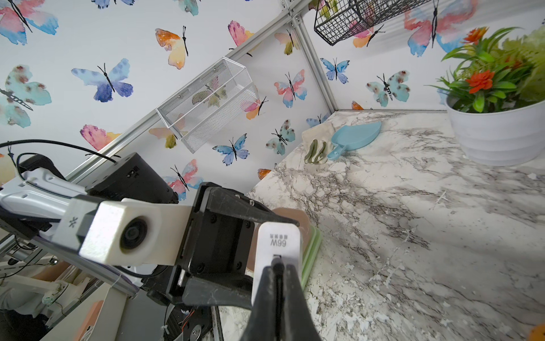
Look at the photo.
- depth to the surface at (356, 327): 27.8cm.
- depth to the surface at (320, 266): 37.3cm.
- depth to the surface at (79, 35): 51.1cm.
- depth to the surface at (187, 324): 43.2cm.
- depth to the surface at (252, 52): 69.0cm.
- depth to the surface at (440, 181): 35.9cm.
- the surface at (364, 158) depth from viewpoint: 51.8cm.
